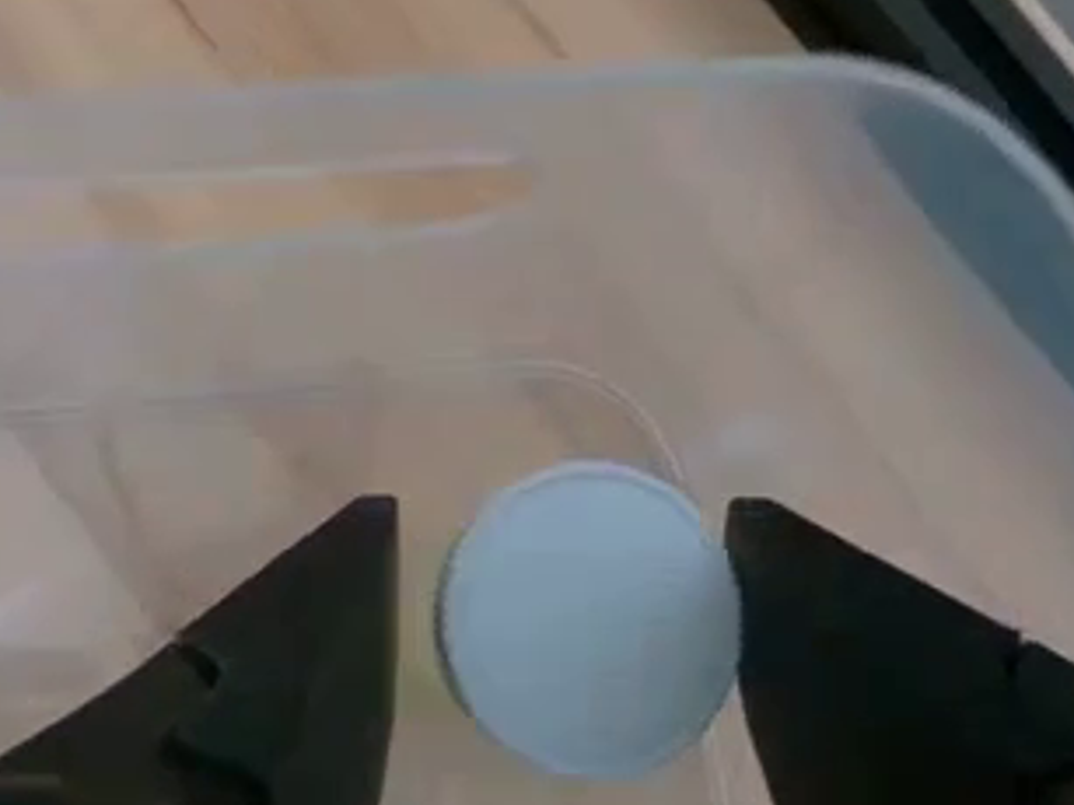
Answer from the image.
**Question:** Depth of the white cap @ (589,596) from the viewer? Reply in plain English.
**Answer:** In this image, the depth of the white cap @ (589,596) is roughly 97 mm.

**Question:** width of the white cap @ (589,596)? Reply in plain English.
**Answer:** The real width of the white cap @ (589,596) is roughly 26 mm.

